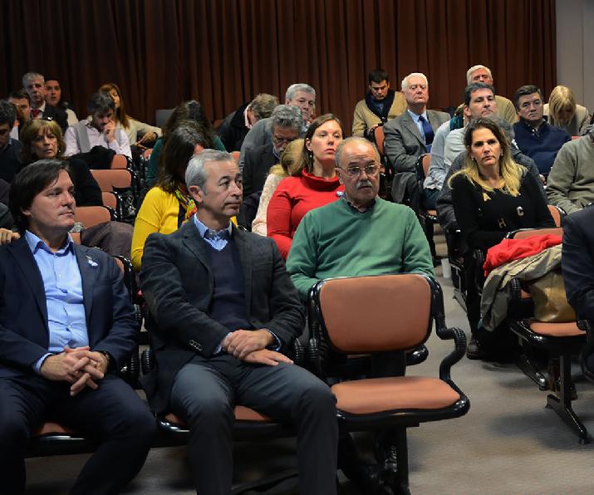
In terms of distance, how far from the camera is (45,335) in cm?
308

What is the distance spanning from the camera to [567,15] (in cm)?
1090

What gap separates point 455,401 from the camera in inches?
116

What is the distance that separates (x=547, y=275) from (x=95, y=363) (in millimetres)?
1832

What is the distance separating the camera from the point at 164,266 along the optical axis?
3168 millimetres

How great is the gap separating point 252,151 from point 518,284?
2130mm

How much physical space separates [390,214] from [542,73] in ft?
26.2

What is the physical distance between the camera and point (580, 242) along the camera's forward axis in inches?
128

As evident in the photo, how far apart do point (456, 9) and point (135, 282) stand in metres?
8.05

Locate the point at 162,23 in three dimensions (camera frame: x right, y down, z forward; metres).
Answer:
(-1.44, -2.39, 10.24)

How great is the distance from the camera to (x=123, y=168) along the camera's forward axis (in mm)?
6750

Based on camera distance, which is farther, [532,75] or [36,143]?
[532,75]

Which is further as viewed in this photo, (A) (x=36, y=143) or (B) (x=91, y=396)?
(A) (x=36, y=143)

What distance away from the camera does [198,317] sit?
3074 mm

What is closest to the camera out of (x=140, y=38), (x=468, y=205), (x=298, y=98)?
(x=468, y=205)

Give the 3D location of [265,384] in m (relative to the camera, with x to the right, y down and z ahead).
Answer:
(-0.10, 0.42, 2.98)

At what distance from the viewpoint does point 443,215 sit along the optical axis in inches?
191

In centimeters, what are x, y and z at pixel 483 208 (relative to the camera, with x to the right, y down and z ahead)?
(88, -18, 452)

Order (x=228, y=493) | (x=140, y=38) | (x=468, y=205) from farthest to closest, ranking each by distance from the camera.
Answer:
1. (x=140, y=38)
2. (x=468, y=205)
3. (x=228, y=493)

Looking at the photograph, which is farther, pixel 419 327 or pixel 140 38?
pixel 140 38

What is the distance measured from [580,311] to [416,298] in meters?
0.56

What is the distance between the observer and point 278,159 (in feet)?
17.7

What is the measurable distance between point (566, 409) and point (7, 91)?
787 centimetres
